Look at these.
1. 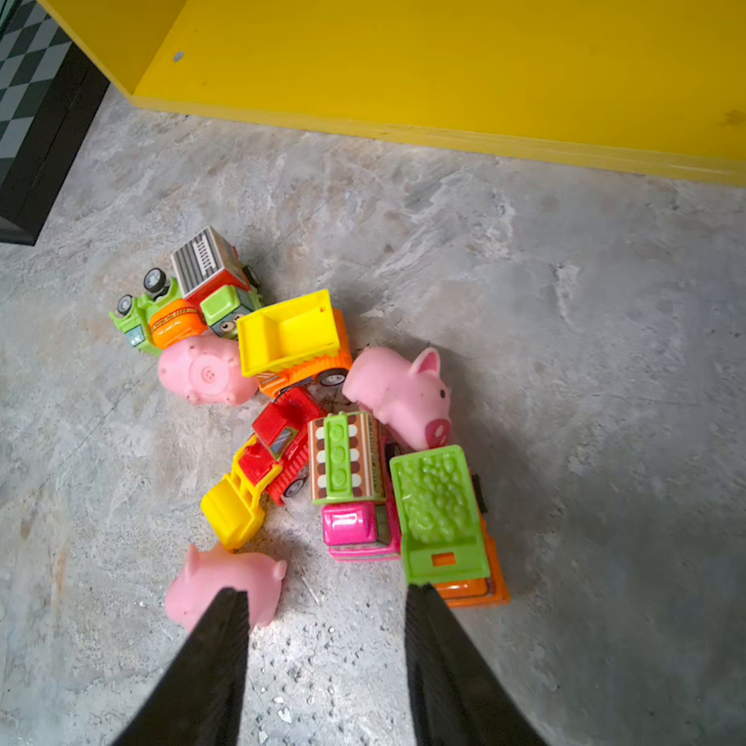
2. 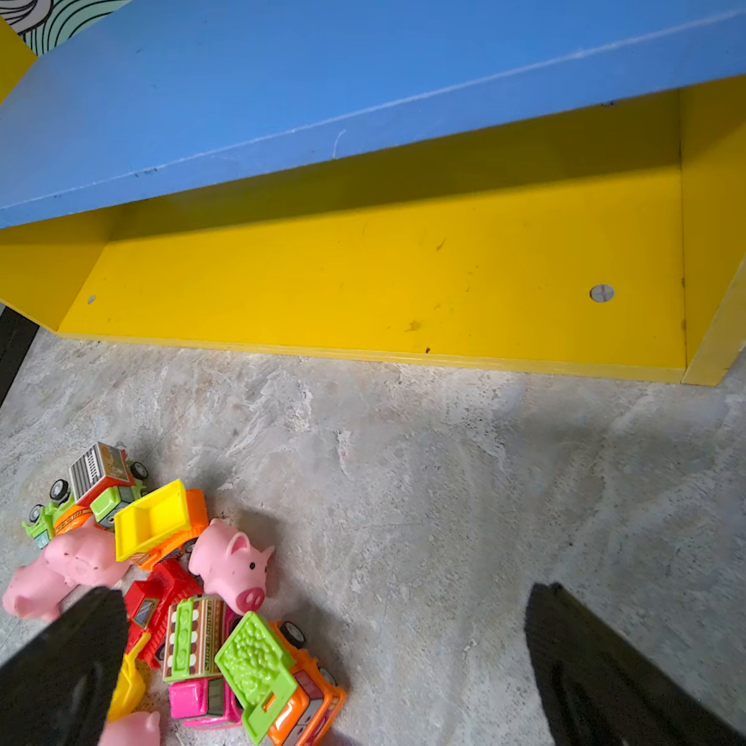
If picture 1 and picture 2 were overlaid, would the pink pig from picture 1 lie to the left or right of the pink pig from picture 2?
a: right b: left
a
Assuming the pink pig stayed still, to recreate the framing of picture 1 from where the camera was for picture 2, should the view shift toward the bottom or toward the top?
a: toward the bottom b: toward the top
a
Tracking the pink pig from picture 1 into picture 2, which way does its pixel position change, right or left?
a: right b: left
b
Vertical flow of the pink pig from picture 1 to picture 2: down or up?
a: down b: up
a
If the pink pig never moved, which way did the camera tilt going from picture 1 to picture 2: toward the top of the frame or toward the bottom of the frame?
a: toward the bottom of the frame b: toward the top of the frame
b
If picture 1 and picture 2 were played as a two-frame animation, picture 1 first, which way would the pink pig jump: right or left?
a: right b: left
b
